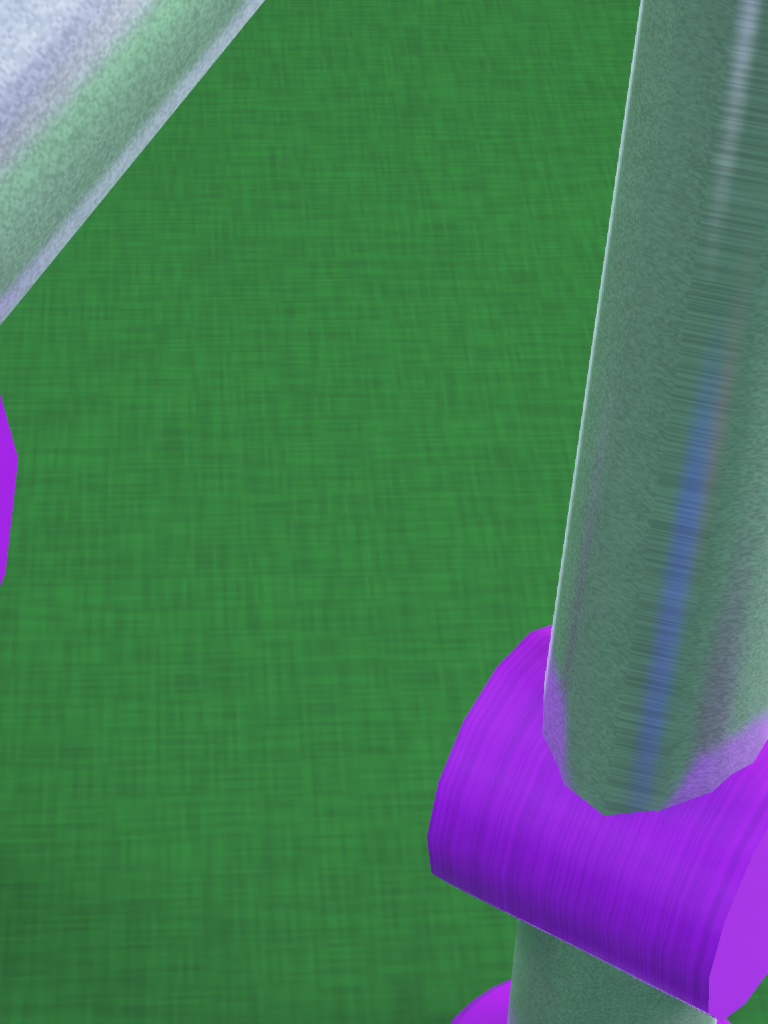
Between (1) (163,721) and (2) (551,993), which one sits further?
(1) (163,721)

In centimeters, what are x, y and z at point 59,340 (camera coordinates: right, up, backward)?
(-16.8, 8.9, -134.5)

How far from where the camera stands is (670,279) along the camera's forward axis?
0.70 m

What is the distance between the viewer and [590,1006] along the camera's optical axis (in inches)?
33.60

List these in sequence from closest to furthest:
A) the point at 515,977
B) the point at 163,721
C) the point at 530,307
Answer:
the point at 515,977 → the point at 163,721 → the point at 530,307

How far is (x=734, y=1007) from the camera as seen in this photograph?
83.5 cm

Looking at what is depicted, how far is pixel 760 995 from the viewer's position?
3.329 feet

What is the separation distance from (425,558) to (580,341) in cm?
20.1

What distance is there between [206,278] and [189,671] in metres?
0.32

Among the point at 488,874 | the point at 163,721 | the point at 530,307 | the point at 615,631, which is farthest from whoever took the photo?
the point at 530,307

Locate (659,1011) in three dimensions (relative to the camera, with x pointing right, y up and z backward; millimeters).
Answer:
(91, -164, -853)

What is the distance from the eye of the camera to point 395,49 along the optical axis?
5.256 feet

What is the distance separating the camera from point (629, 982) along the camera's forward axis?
84.2cm

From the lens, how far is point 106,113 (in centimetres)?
41.8

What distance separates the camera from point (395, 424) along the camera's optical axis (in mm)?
1299

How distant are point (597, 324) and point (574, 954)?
0.727ft

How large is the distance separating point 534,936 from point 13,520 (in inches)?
17.95

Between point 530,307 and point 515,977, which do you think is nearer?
point 515,977

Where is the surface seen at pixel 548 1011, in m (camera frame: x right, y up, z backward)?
(0.055, -0.167, -0.867)

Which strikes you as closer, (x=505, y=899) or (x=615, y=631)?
(x=615, y=631)

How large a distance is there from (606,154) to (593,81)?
8.6 centimetres

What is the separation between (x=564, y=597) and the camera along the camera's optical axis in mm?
783

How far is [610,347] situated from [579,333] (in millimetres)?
644
